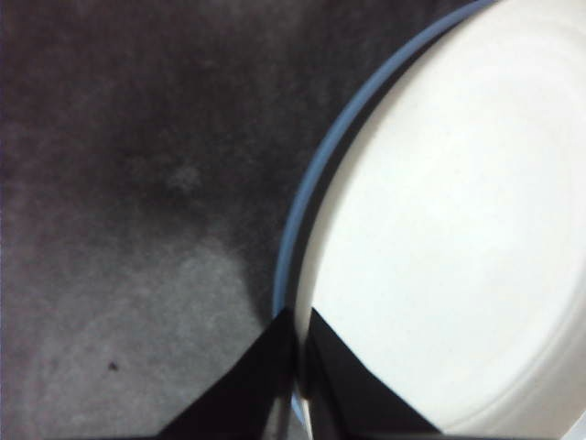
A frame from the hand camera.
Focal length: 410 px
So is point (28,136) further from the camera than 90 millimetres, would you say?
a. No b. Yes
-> b
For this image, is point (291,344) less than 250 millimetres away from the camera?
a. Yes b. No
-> a
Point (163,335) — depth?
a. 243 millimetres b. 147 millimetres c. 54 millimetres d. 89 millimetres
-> b
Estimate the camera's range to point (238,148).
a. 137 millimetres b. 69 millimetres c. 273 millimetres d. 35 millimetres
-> a
